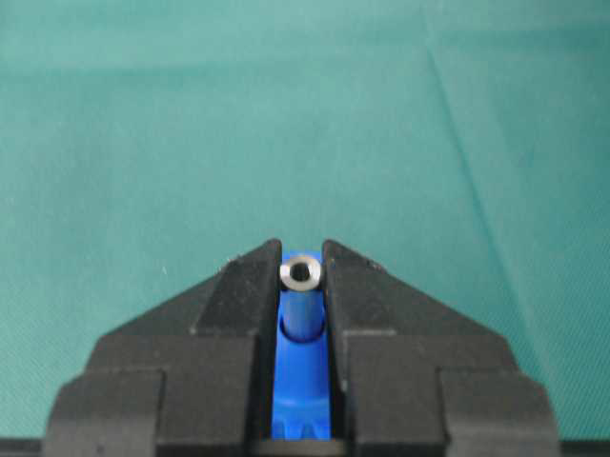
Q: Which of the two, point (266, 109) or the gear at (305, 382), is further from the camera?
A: point (266, 109)
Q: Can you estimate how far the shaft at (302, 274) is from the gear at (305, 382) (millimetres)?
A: 40mm
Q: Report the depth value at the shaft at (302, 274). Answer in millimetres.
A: 145mm
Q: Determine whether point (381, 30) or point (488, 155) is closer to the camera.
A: point (488, 155)
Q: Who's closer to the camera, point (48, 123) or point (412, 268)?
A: point (412, 268)
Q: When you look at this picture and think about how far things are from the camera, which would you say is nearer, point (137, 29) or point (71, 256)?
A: point (71, 256)
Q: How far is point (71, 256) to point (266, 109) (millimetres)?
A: 108mm
